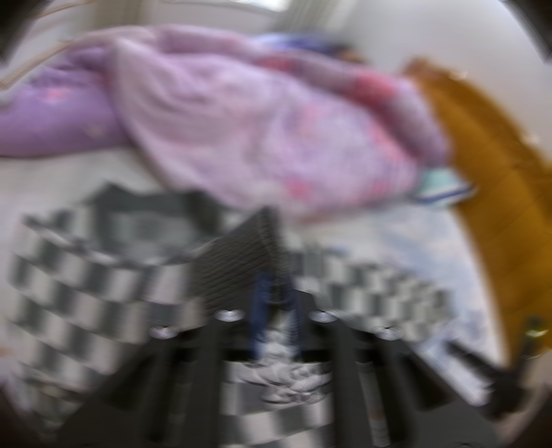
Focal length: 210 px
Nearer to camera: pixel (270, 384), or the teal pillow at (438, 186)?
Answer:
Pixel (270, 384) sits closer.
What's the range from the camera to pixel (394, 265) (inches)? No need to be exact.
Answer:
Roughly 16 inches.
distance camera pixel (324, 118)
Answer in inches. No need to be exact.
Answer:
16 inches from the camera.
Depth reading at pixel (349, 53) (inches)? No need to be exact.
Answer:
That's 61 inches.
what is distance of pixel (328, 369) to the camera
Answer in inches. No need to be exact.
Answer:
The camera is 2 inches from pixel (328, 369).
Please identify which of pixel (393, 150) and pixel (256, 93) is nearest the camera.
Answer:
Pixel (256, 93) is in front.
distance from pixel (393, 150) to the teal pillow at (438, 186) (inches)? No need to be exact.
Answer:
It's about 16 inches.
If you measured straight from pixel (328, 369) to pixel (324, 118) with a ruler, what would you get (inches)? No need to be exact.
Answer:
Roughly 18 inches.
